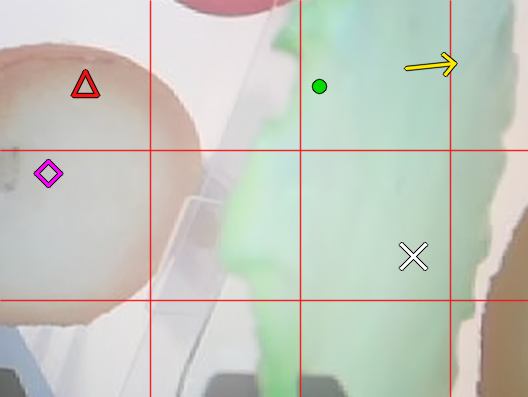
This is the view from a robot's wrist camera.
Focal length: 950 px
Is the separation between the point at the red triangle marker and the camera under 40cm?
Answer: Yes
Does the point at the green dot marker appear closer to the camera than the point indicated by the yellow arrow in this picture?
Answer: Yes
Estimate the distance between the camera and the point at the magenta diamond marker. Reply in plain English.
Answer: Somewhere near 29.3cm.
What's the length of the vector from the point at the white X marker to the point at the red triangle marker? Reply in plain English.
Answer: Roughly 16.6cm.
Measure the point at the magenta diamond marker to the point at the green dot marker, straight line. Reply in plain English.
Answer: Roughly 19.2cm in a straight line.
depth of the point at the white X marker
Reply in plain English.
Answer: It's 14.8cm away.
